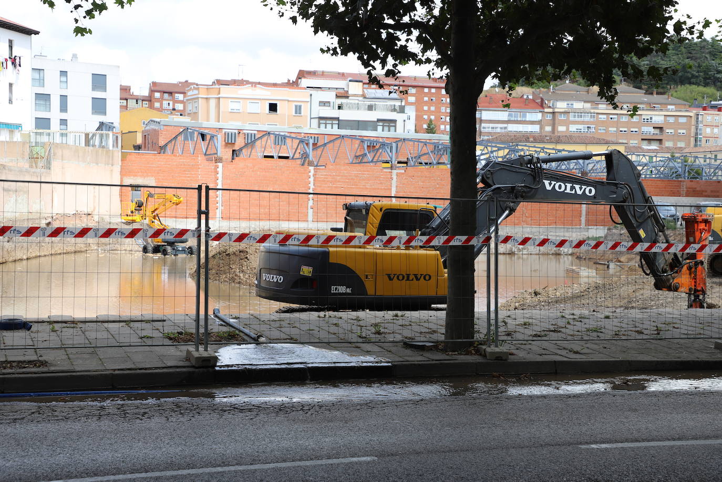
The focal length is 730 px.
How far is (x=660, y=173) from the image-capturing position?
2569 inches

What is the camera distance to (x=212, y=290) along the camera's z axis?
69.7 ft

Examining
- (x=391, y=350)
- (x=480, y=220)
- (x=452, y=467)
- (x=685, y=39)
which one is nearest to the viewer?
(x=452, y=467)

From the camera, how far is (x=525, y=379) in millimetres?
8430

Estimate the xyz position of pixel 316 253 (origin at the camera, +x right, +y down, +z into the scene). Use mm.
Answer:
(-774, 215, 12789)

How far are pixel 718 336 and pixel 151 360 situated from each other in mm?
8337

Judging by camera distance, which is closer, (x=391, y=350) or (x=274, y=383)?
(x=274, y=383)

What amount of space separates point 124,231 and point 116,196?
41.3 metres

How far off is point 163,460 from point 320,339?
15.6 ft

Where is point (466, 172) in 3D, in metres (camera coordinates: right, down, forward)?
(1.36, -0.87, 9.40)

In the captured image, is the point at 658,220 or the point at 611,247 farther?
the point at 658,220

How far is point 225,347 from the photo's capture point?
29.2 feet

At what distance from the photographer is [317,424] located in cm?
612

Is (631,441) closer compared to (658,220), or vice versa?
(631,441)

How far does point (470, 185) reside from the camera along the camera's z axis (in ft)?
30.8

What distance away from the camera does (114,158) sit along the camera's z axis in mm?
48281

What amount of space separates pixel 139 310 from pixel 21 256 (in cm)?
1641

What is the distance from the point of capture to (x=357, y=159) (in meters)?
66.4

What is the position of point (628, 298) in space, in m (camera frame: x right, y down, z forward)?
(7.13, 1.53, 19.58)

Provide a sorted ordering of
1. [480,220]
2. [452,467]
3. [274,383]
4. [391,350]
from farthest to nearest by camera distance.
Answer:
[480,220]
[391,350]
[274,383]
[452,467]

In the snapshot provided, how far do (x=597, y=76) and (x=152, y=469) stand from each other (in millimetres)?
8304

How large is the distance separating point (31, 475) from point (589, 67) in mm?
8706

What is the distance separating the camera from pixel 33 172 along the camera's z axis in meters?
38.0
